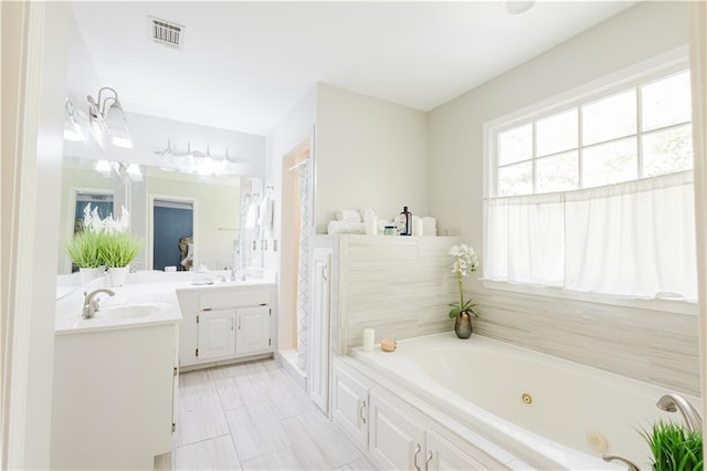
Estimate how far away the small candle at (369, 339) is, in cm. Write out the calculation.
Opposite edges: (369, 328), (368, 351)
Physical size ≈ 16.9 cm
Size in pixels = sqrt((369 - 368)^2 + (351 - 328)^2) = 23 px
Focal length ≈ 310 px
Distance = focal length * physical size / size in pixels = 310 * 16.9 / 23 = 227.8 cm
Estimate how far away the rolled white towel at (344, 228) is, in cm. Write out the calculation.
Opposite edges: (327, 227), (365, 227)
Physical size ≈ 30.6 cm
Size in pixels = 365 - 327 = 38 px
Distance = focal length * physical size / size in pixels = 310 * 30.6 / 38 = 249.6 cm
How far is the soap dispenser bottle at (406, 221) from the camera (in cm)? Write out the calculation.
Opposite edges: (405, 206), (405, 236)
Physical size ≈ 25.3 cm
Size in pixels = 236 - 206 = 30 px
Distance = focal length * physical size / size in pixels = 310 * 25.3 / 30 = 261.4 cm
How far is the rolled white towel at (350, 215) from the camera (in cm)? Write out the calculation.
Opposite edges: (335, 215), (361, 215)
Physical size ≈ 21.7 cm
Size in pixels = 361 - 335 = 26 px
Distance = focal length * physical size / size in pixels = 310 * 21.7 / 26 = 258.7 cm
